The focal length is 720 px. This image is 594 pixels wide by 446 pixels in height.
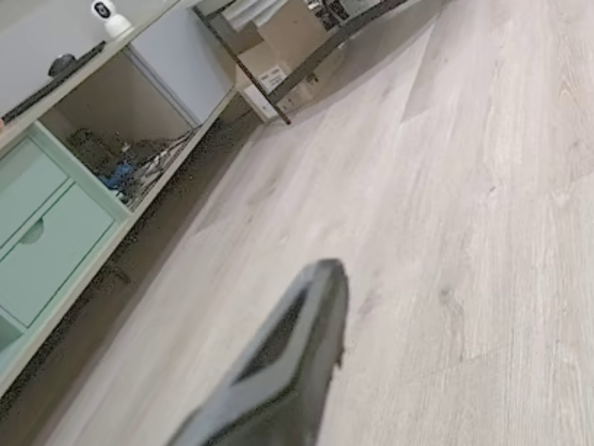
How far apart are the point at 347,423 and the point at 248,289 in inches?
25.40

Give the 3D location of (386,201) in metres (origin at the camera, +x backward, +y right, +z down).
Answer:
(-1.506, 0.183, -0.041)

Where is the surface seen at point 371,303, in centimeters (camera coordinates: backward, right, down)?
(-123.7, 12.6, 13.6)

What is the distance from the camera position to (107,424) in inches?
63.32

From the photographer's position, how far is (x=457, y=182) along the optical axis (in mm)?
1353

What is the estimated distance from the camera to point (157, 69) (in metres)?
2.389

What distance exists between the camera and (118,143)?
257.0 centimetres

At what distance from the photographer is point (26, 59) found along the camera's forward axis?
253.3 cm

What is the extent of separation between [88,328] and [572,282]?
5.155 ft

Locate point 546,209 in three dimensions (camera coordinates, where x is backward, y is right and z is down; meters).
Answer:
(-1.088, 0.384, -0.017)

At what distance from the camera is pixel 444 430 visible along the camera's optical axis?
35.08 inches

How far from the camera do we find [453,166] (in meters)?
1.420

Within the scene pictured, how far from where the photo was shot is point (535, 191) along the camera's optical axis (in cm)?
114.0

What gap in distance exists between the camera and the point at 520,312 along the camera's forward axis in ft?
3.105

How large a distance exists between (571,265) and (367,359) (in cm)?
34.4

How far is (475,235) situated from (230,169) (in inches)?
56.93

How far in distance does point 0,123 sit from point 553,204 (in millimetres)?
1678
